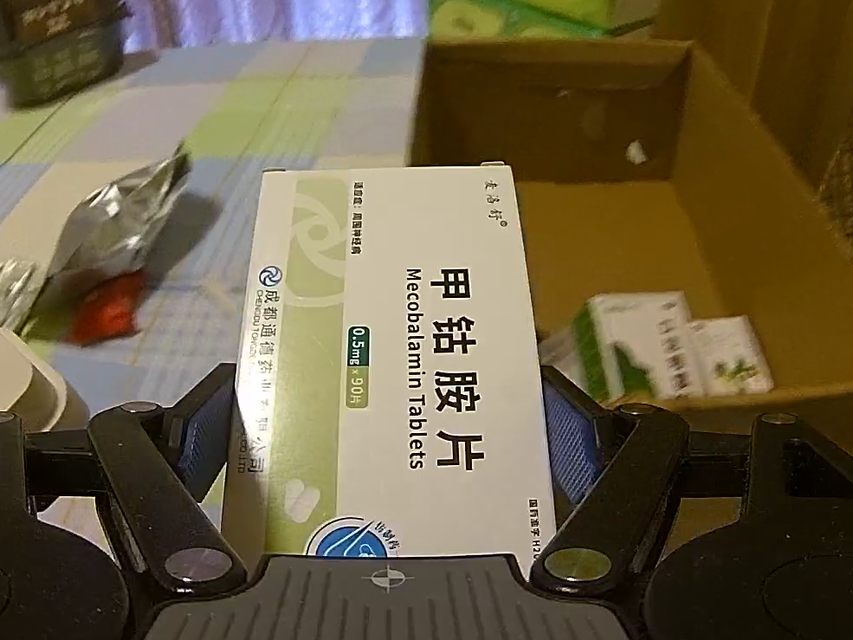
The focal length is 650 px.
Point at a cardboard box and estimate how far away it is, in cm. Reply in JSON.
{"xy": [390, 426], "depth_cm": 12.4}
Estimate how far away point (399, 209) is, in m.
0.157
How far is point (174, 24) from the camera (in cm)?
160.7
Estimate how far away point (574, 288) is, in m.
0.432
